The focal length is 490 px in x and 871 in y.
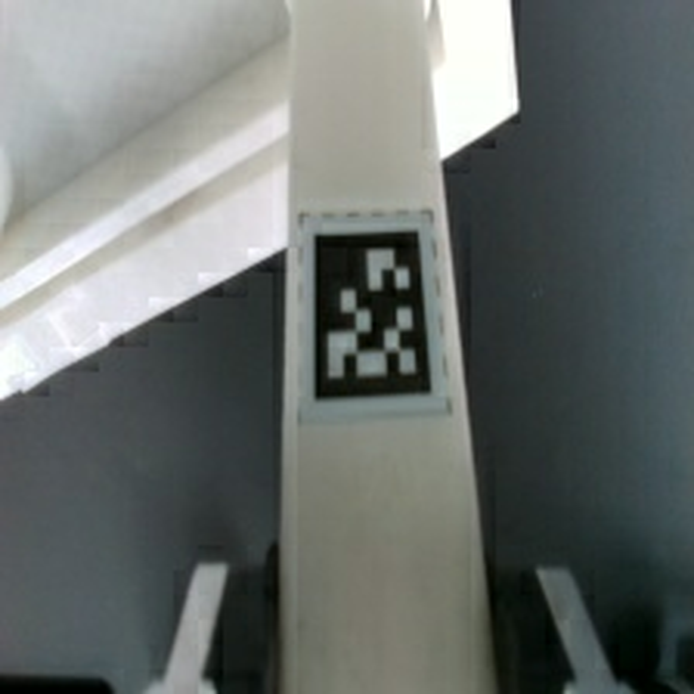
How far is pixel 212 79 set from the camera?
18.5 centimetres

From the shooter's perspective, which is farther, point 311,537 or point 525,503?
point 525,503

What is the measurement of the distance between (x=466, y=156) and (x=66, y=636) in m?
0.39

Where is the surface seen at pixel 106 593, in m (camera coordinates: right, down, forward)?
(-0.184, 0.106, 0.369)

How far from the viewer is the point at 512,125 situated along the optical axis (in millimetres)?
202

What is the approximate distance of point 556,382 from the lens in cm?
27.2

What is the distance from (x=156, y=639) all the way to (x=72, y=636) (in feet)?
0.22

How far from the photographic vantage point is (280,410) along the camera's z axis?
279mm

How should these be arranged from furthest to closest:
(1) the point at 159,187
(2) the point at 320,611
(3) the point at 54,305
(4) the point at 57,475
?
(4) the point at 57,475, (3) the point at 54,305, (1) the point at 159,187, (2) the point at 320,611

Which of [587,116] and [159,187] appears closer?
[159,187]

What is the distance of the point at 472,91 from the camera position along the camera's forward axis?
6.32 inches

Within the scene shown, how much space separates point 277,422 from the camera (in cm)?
28.3

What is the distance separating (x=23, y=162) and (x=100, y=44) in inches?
2.02

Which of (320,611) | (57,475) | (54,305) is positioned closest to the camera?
(320,611)

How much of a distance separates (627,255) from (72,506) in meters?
0.33

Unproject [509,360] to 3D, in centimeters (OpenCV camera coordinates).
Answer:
(8.5, 0.6, 26.4)

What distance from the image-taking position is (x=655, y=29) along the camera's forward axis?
18.4cm

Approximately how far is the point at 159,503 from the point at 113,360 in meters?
0.08

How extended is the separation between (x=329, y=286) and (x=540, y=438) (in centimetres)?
24.0

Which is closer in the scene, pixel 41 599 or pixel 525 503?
pixel 525 503

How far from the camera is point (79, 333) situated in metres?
0.21

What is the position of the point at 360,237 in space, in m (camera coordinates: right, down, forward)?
(0.002, -0.011, 0.090)

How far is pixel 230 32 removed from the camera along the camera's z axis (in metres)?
0.18
